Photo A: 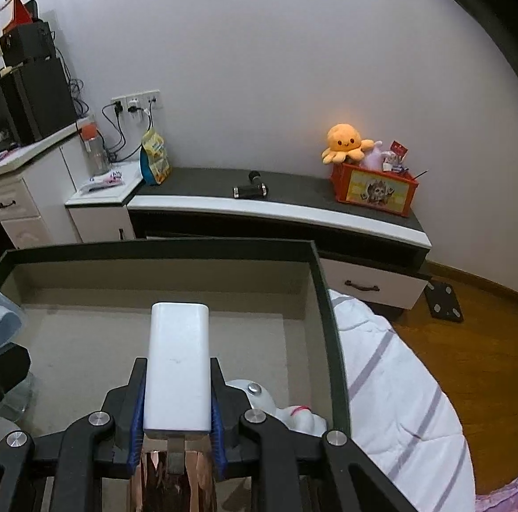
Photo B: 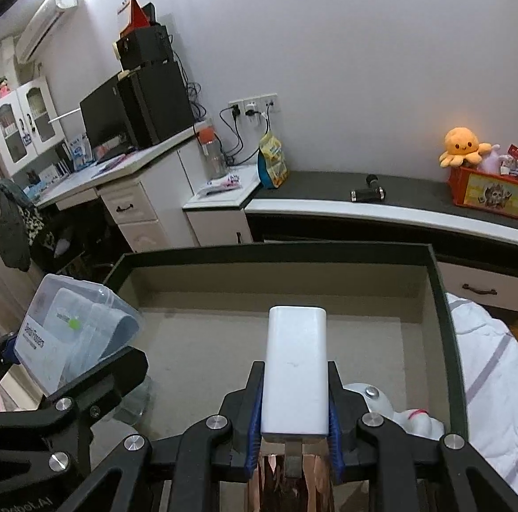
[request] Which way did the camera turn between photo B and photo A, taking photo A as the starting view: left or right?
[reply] Left
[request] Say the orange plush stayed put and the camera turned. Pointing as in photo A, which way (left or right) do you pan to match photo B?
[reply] Left
